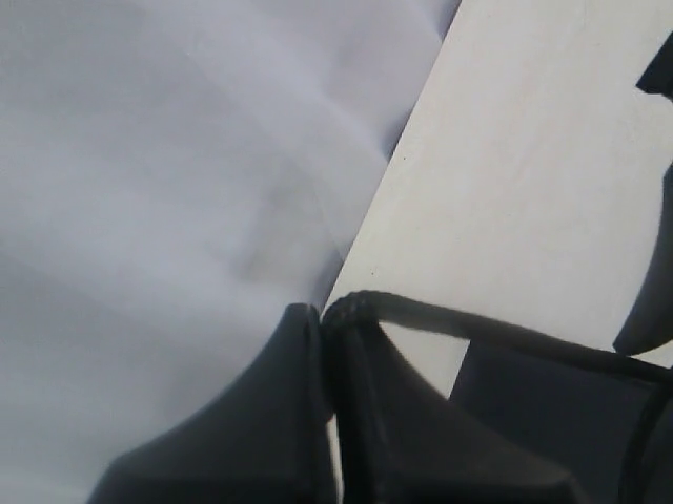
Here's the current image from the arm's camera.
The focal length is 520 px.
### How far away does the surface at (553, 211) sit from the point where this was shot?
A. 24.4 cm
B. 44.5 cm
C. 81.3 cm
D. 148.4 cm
B

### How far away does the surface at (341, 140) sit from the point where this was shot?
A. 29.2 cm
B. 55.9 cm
B

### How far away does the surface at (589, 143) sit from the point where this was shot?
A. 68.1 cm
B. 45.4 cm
B

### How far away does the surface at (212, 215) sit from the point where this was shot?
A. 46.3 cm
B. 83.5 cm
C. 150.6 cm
A

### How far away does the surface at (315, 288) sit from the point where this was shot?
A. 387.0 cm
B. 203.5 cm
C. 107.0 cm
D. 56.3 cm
D

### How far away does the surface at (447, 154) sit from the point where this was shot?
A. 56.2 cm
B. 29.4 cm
A

